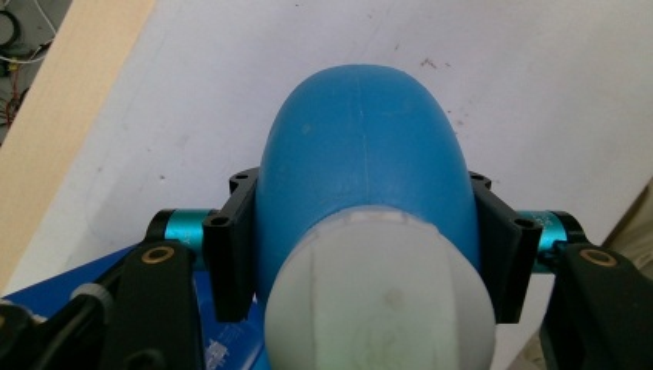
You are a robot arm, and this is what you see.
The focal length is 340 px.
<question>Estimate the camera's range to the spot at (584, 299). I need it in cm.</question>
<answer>Approx. 6.0 centimetres.</answer>
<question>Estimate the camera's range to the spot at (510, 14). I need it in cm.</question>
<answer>Approx. 31.4 centimetres.</answer>
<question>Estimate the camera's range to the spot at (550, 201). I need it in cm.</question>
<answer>Approx. 32.7 centimetres.</answer>
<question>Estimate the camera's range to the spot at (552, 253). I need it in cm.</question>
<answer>Approx. 8.2 centimetres.</answer>
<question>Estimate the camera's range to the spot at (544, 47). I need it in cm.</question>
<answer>Approx. 31.5 centimetres.</answer>
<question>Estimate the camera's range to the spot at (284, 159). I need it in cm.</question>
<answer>Approx. 8.8 centimetres.</answer>
